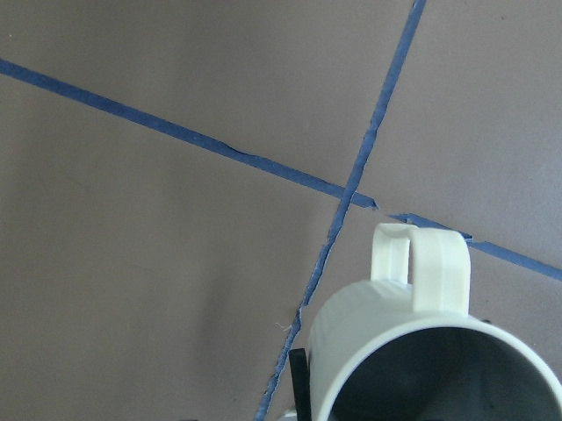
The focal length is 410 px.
> Report the depth value at the spot at pixel (252, 346). Report lengths in m. Leave out the unit.
0.357
> Does the gap between the lens and the spot at pixel (117, 396) exceed 0.16 metres? True or false?
True.
> I want to know how far the spot at pixel (460, 33) is from the spot at pixel (482, 282). Report lengths in m. Leave out the unit.
0.222
> Now find how far the spot at pixel (252, 346) is from the spot at pixel (148, 127). Report lengths in m. Leave out the unit.
0.203
